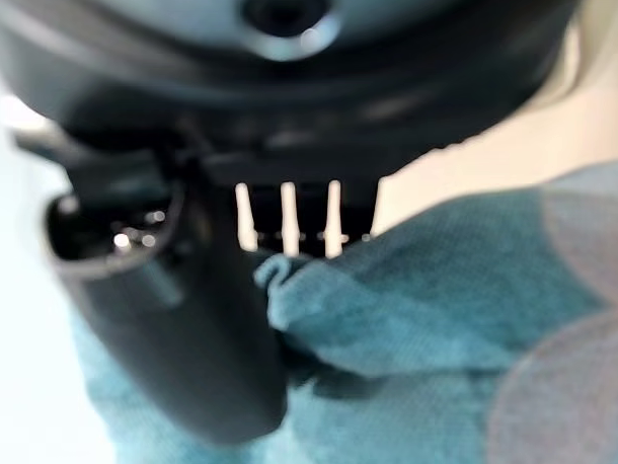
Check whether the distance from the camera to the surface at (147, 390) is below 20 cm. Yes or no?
Yes
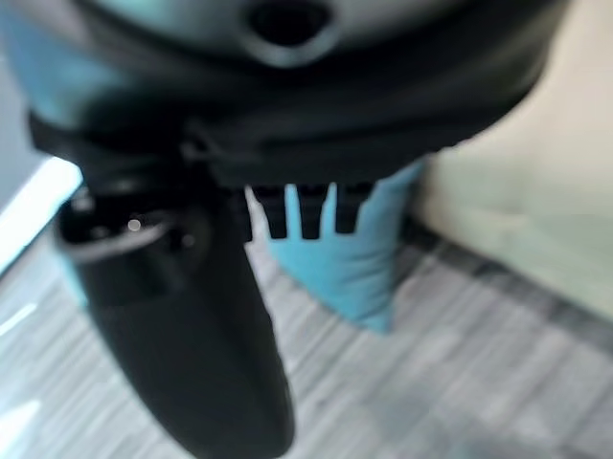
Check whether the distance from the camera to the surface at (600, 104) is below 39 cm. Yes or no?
Yes
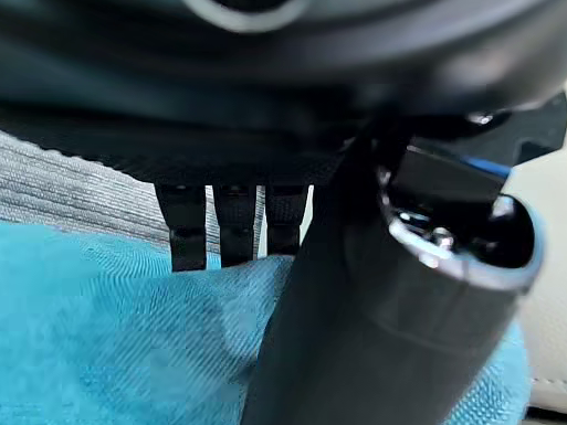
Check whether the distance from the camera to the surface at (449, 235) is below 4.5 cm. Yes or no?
No
